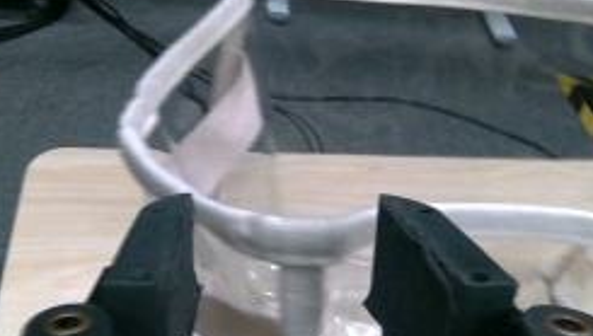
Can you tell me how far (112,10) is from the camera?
160.0 cm

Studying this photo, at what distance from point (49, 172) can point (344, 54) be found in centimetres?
139.4

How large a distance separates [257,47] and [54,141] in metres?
0.683

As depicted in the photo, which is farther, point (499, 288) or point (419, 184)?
point (419, 184)

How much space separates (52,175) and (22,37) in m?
1.278

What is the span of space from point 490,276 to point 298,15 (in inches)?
69.73

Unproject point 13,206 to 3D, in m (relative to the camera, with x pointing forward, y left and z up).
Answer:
(1.045, 0.596, -0.080)

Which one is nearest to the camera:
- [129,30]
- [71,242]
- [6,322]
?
[6,322]

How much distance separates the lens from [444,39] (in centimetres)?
183.2

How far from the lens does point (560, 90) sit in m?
1.752

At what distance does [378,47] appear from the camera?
1732mm

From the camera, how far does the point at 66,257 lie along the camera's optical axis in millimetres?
315

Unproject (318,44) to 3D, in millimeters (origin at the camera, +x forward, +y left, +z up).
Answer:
(1679, -61, 378)

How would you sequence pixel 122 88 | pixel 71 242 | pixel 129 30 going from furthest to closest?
pixel 129 30 > pixel 122 88 > pixel 71 242

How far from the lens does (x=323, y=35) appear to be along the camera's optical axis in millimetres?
1718

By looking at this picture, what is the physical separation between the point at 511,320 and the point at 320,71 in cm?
154.5

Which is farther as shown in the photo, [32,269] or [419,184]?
[419,184]

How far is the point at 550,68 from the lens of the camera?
1830 mm

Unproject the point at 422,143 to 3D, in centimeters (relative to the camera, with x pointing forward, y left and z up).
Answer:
(145.2, -33.0, 6.1)

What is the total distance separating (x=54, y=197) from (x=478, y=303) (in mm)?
331

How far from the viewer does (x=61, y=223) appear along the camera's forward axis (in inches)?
13.07

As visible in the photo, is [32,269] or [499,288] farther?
[32,269]

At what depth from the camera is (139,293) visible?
70 mm
